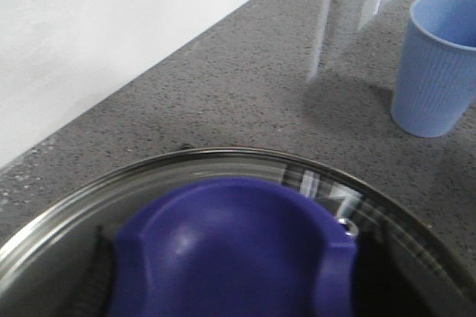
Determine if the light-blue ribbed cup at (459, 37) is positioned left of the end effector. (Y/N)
N

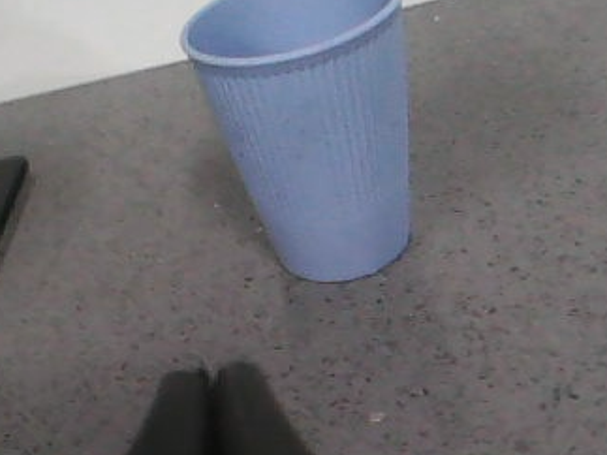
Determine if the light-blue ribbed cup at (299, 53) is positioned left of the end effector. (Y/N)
N

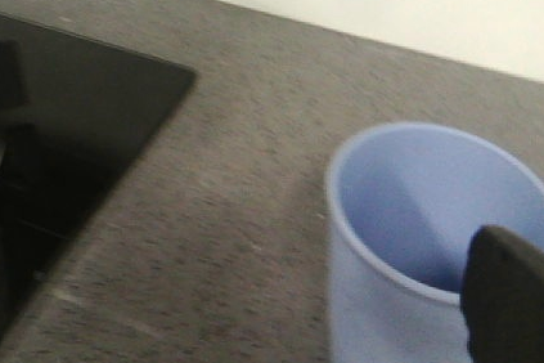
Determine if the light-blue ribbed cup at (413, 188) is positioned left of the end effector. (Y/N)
N

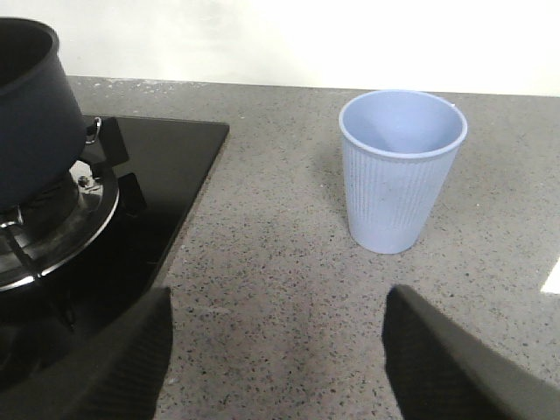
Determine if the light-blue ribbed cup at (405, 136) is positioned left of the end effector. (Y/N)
N

